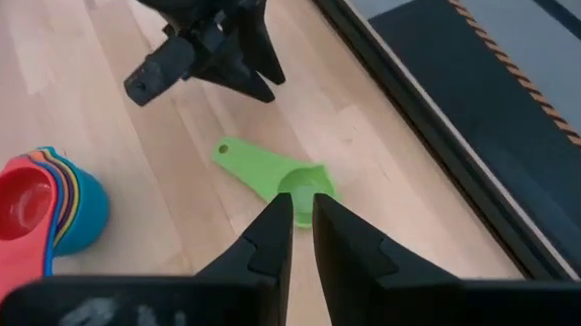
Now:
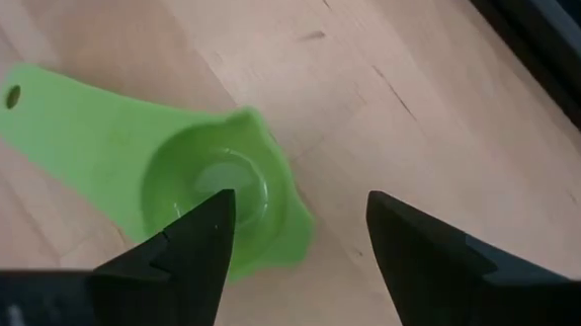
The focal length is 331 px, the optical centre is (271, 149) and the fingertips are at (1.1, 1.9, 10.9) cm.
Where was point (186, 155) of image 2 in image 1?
[294, 179]
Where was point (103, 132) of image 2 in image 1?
[264, 166]
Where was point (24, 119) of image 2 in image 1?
[229, 158]
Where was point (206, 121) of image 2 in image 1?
[306, 166]
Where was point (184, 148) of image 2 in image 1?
[294, 176]
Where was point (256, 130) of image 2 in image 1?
[325, 172]
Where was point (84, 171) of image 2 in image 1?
[254, 180]
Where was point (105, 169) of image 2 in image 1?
[263, 180]
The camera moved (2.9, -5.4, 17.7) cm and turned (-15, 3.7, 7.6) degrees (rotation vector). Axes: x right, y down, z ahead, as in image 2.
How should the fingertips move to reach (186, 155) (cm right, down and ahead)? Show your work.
Match in image 1: (294, 179)
Lens distortion: small
With the camera's turn undone = (294, 179) rotated by (15, -3.7, -7.6) degrees = (271, 90)
Shift in x = 271 - 186 = 85 px
Pixels from centre = 271 - 271 = 0 px
Depth = (focal length * move right - pixels from centre * move ahead) / shift = (331 * 2.9 - 0 * 17.7) / 85 = (959.9 - 0) / 85 = 959.9 / 85 = 11.3 cm
Right of the camera = (x - centre x) * depth / focal length = (186 - 271) * 11.3 / 331 = -2.9 cm
Down from the camera = (y - centre y) * depth / focal length = (155 - 149) * 11.3 / 331 = 0.2 cm
From the fingertips = (right, down, depth) - fingertips = (-2.9, 0.2, 11.3) - (1.1, 1.9, 10.9) = (-4.0, -1.7, 0.4) cm
Between the fingers? maybe
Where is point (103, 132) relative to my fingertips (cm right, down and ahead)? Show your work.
Match in image 1: (264, 166)
Lens distortion: small
With the camera's turn undone = (264, 166) rotated by (15, -3.7, -7.6) degrees = (239, 81)
Shift in x = 239 - 103 = 136 px
Pixels from centre = 239 - 271 = -32 px
Depth = (focal length * move right - pixels from centre * move ahead) / shift = (331 * 2.9 - (-32) * 17.7) / 136 = (959.9 - (-566.4)) / 136 = 1526.3 / 136 = 11.2 cm
Right of the camera = (x - centre x) * depth / focal length = (103 - 271) * 11.2 / 331 = -5.7 cm
Down from the camera = (y - centre y) * depth / focal length = (132 - 149) * 11.2 / 331 = -0.6 cm
From the fingertips = (right, down, depth) - fingertips = (-5.7, -0.6, 11.2) - (1.1, 1.9, 10.9) = (-6.8, -2.5, 0.3) cm
Between the fingers? no
